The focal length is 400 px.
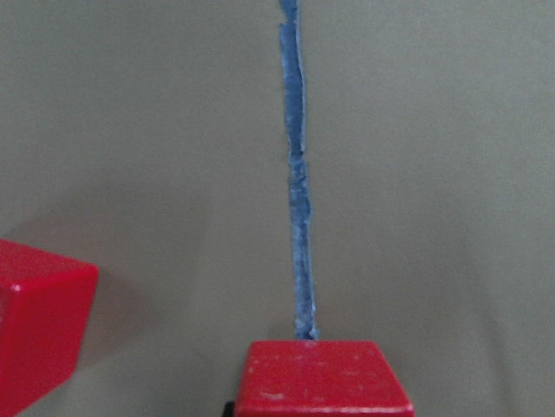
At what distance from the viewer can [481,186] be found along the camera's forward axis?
0.165m

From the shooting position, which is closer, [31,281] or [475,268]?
[31,281]

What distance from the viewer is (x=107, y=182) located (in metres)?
0.173

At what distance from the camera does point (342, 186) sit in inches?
6.60

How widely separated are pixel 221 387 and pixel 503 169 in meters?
0.148

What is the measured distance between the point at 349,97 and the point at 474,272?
0.291ft

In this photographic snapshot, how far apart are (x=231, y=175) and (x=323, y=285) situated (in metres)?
0.060

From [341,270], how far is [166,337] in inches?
3.12

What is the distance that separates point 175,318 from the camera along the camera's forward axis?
17.0cm

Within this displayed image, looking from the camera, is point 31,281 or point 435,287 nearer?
point 31,281

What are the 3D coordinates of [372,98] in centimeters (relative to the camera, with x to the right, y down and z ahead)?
(3.9, -4.5, 16.8)

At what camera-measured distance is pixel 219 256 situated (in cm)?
17.0

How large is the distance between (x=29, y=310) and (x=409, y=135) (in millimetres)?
153

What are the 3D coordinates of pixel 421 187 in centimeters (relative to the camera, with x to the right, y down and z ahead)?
(5.9, -0.8, 16.6)

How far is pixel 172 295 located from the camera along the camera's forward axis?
17.0cm

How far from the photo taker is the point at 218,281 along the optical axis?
0.169 meters

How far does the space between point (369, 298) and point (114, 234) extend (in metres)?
0.112

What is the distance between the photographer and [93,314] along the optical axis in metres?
0.172

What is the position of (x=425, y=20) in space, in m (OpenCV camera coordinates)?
(0.061, -0.078, 0.168)

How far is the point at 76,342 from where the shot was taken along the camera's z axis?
16.6cm
